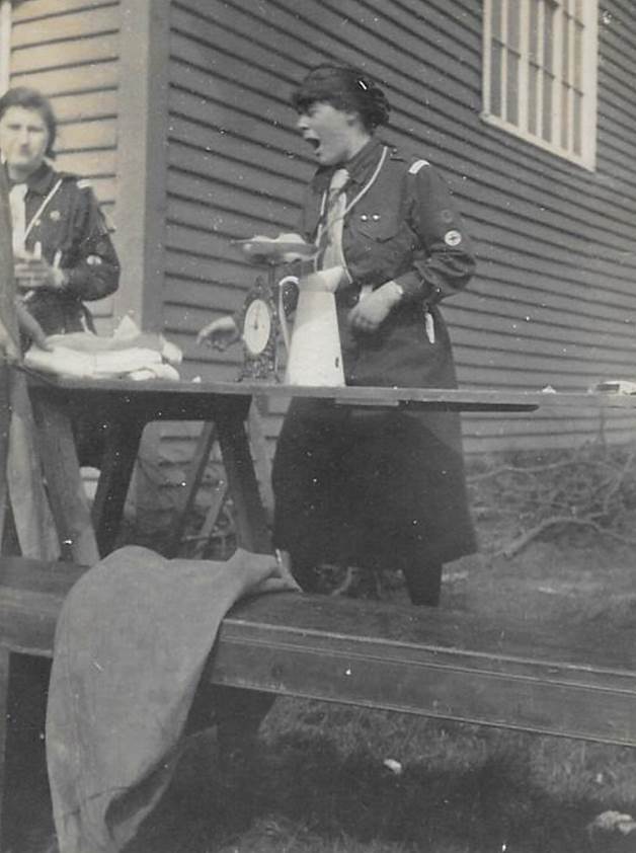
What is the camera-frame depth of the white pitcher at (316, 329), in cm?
274.8
